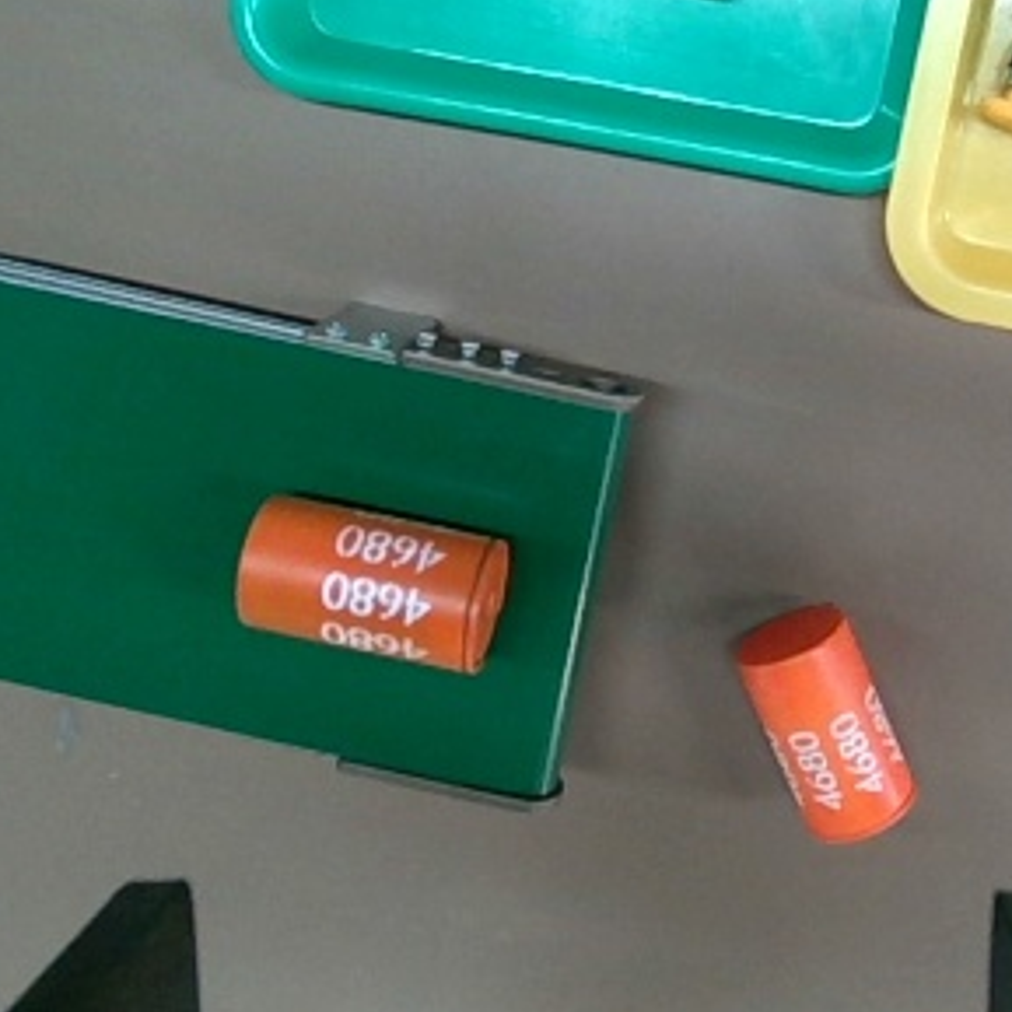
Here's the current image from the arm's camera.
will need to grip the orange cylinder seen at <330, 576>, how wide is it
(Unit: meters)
For the orange cylinder seen at <330, 576>, the width is 0.046 m.

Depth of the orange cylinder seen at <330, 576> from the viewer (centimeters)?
The depth of the orange cylinder seen at <330, 576> is 45.0 cm.

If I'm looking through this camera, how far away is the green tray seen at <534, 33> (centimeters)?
Measured from the camera, the green tray seen at <534, 33> is 49.2 cm away.

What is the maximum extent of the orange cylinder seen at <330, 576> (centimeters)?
The physical length of the orange cylinder seen at <330, 576> comes to roughly 8.6 cm.

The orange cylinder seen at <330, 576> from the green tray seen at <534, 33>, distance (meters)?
Between the orange cylinder seen at <330, 576> and the green tray seen at <534, 33>, the distance is 0.207 m.

